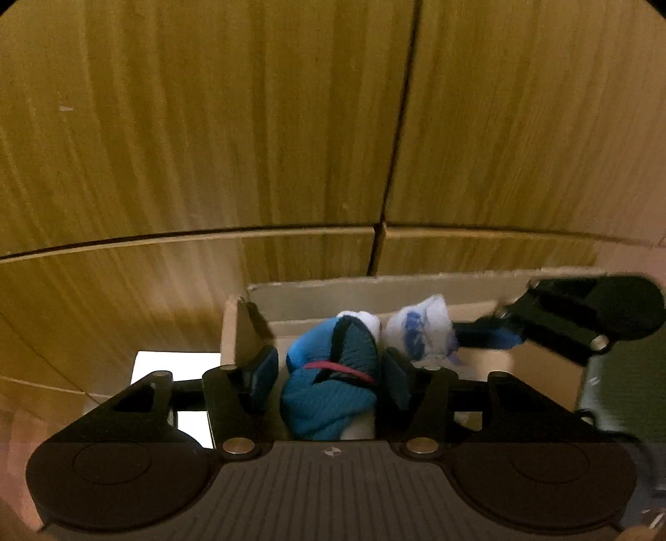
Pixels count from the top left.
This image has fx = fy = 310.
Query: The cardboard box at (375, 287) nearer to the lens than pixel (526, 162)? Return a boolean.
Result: False
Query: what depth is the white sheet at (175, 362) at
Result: 186 mm
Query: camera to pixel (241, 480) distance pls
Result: 50 mm
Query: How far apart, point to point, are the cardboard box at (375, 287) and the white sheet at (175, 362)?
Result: 140 mm
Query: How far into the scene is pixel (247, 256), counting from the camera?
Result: 137 mm
